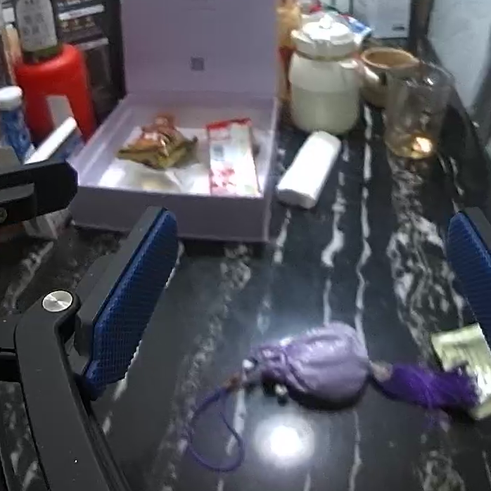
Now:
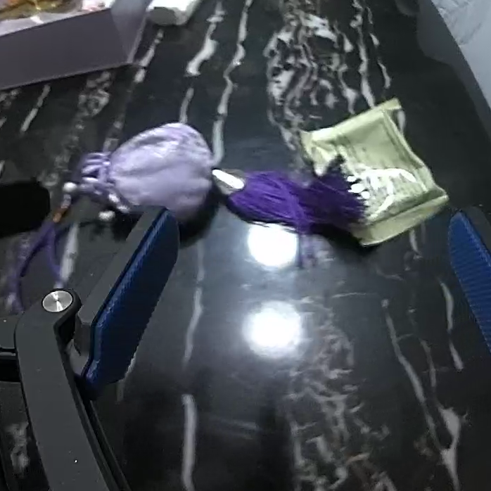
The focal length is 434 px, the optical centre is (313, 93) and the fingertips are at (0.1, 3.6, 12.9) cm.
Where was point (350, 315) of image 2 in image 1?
[462, 462]
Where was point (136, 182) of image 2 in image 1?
[315, 372]
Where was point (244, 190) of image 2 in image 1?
[392, 378]
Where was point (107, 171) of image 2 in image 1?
[288, 358]
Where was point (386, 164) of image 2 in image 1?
[488, 363]
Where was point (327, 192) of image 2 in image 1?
[453, 383]
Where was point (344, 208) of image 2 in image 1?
[465, 396]
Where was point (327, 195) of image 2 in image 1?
[452, 386]
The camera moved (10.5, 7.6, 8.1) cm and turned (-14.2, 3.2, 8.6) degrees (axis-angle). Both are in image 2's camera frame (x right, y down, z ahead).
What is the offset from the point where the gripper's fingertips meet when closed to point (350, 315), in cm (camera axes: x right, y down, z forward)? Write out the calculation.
Same point in image 1: (462, 462)
Lens distortion: too large to triangulate
Estimated depth ≈ 18.2 cm
Right of the camera ≈ 1.7 cm
Down from the camera ≈ 10.3 cm
From the fingertips = (right, down, depth) - fingertips = (1.7, 10.3, 18.2) - (0.1, 3.6, 12.9) = (1.6, 6.7, 5.3) cm
Would the fingertips close on that exact spot? no
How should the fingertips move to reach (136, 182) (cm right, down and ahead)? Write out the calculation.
Same point in image 1: (315, 372)
Lens distortion: too large to triangulate
Estimated depth ≈ 21.3 cm
Right of the camera ≈ -9.4 cm
Down from the camera ≈ 4.7 cm
From the fingertips = (right, down, depth) - fingertips = (-9.4, 4.7, 21.3) - (0.1, 3.6, 12.9) = (-9.5, 1.1, 8.4) cm
Would the fingertips close on that exact spot? no
